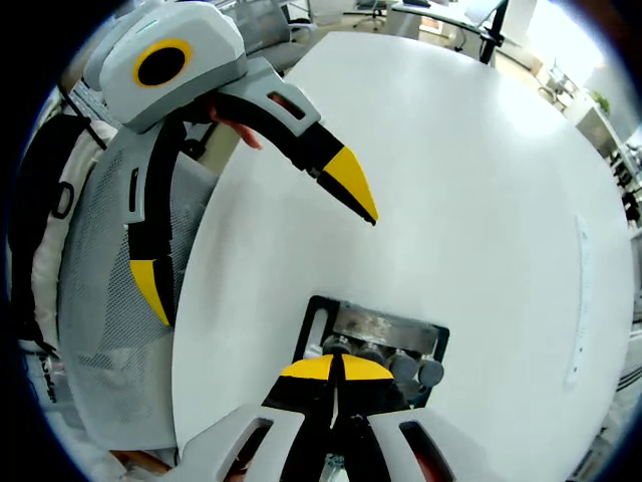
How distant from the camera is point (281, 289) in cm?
20.4

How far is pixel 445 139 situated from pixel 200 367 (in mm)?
428

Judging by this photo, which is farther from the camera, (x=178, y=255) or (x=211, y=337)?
(x=178, y=255)

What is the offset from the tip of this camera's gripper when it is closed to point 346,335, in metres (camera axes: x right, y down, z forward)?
(0.008, -0.002, 0.022)

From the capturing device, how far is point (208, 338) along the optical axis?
20.0cm

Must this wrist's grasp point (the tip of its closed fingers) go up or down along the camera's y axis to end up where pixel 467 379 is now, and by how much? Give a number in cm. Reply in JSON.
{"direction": "down", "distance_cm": 7.2}

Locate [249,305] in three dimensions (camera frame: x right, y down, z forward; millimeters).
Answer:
(-83, 53, 204)

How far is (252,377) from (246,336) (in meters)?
0.04

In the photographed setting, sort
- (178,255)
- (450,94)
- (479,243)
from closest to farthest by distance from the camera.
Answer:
(479,243) < (178,255) < (450,94)

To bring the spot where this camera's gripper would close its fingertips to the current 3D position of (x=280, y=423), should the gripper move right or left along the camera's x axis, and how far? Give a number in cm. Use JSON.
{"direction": "left", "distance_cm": 1.9}

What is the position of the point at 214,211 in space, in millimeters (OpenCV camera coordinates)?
(-144, -53, 233)

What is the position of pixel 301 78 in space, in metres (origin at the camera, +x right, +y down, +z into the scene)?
(-0.052, -0.313, 0.283)

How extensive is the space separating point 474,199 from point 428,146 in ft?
0.29

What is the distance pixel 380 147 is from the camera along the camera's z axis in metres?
0.23

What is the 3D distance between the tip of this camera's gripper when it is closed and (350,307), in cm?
3.9

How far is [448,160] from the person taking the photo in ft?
0.72

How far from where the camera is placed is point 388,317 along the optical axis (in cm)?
15.2

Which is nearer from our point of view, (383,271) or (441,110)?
(383,271)

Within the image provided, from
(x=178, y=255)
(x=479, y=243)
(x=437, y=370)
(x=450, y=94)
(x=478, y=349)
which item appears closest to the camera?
(x=437, y=370)

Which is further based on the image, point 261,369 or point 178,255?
point 178,255

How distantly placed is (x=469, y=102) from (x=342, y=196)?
1.184 ft

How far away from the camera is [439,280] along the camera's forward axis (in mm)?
191

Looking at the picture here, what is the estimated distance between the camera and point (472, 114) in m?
0.24

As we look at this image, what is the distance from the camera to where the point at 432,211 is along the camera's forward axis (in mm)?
208

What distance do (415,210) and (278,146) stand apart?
0.514 feet

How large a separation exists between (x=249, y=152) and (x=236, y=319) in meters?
0.21

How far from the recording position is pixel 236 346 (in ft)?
0.64
